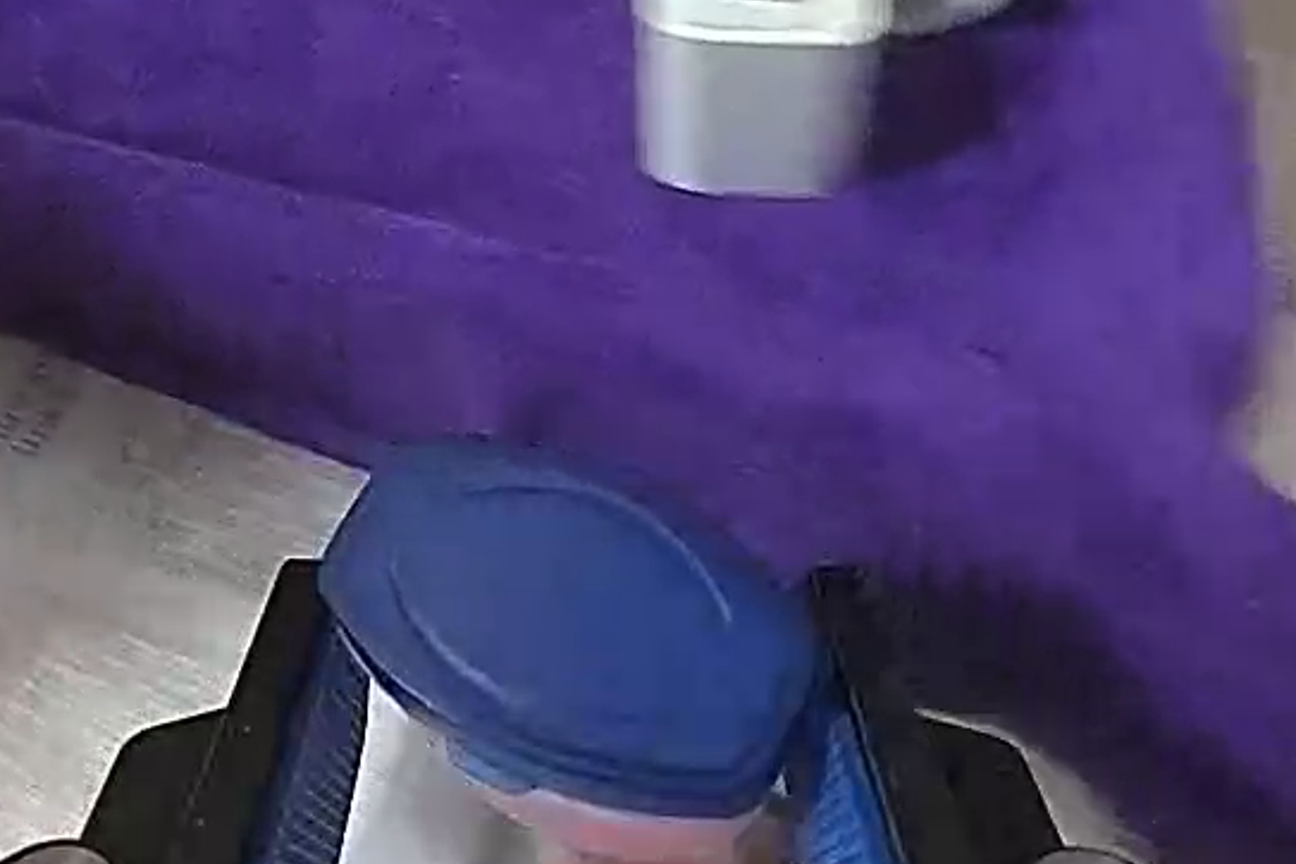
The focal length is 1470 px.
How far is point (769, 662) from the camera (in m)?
0.098
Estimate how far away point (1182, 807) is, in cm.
12.9
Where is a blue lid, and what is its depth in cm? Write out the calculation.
Location: (574, 628)
Opposite edges: (496, 786), (629, 492)
Size in the image = sqrt((629 - 496)**2 + (786 - 492)**2) = 323 px
Real size ~ 2.3 cm
Distance = focal length * real size / size in the image = 1470 * 2.3 / 323 = 10.5 cm
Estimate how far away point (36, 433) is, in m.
0.175
